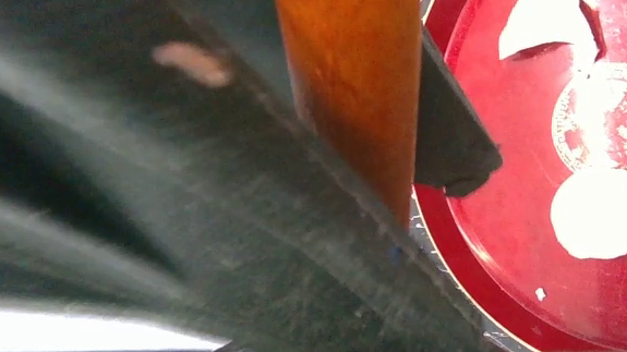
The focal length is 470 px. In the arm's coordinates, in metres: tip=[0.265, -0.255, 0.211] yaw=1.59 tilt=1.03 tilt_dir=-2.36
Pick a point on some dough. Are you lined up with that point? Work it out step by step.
Dough: pixel (602, 199)
Going straight down, the gripper lands at: (624, 198)
Error right in the image: about -0.014 m
Error up in the image: about -0.003 m
Image right, in the arm's axes = (cos(yaw), sin(yaw)) = (cos(1.59), sin(1.59)) = (-0.019, 1.000)
Image up, in the arm's axes = (-sin(yaw), cos(yaw)) = (-1.000, -0.019)
Move = error right * image right + error up * image up = -0.014 * (-0.019, 1.000) + (-0.003) * (-1.000, -0.019) = (0.003, -0.014) m
Goal = tip + move = (0.265, -0.255) + (0.003, -0.014) = (0.268, -0.269) m
Distance to move = sqrt(0.003^2 + (-0.014)^2) = 0.014 m
Lined up (within 0.02 m)? 0.014 < 0.02, so yes
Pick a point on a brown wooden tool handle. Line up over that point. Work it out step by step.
Brown wooden tool handle: pixel (336, 76)
Going straight down, the gripper lands at: (624, 198)
Error right in the image: about 0.054 m, after correcting for the viewing angle (in raw pixels, the point is left of the landing spot)
Error up in the image: about 0.052 m
Image right, in the arm's axes = (cos(yaw), sin(yaw)) = (cos(1.59), sin(1.59)) = (-0.019, 1.000)
Image up, in the arm's axes = (-sin(yaw), cos(yaw)) = (-1.000, -0.019)
Move = error right * image right + error up * image up = 0.054 * (-0.019, 1.000) + 0.052 * (-1.000, -0.019) = (-0.053, 0.053) m
Goal = tip + move = (0.265, -0.255) + (-0.053, 0.053) = (0.212, -0.202) m
Distance to move = sqrt((-0.053)^2 + 0.053^2) = 0.075 m
Lined up to begin with (within 0.02 m)? 0.075 >= 0.02, so no
